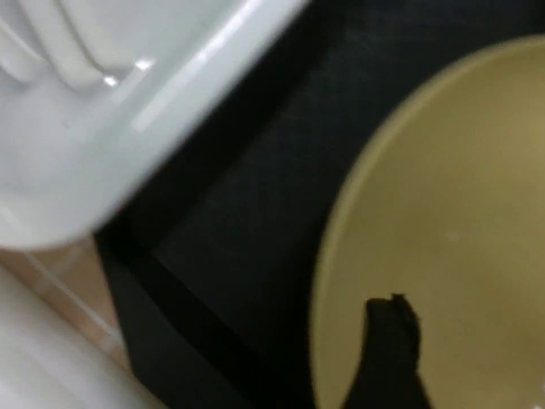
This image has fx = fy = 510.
[request] Find the distance between the surface at column 182, row 25 and the camera.
[reply] Roughly 245 mm.
[request] the camera and the surface at column 416, row 257 less than 120 mm apart? Yes or no?
[reply] No
[request] What's the range from the camera to the surface at column 419, row 234?
[reply] It's roughly 236 mm from the lens.
[request] For this image, determine the depth of the surface at column 436, row 329.
[reply] About 249 mm.
[request] How much farther than the surface at column 185, row 50 is the surface at column 104, row 269 from the camera?
[reply] Close to 68 mm.
[request] Taking depth into account, what's the distance between the surface at column 104, row 269 and the surface at column 436, row 329?
[reply] The distance is about 159 mm.
[request] Tell me how far into the scene the surface at column 330, row 134 sits, measured from the camera.
[reply] Looks like 260 mm.
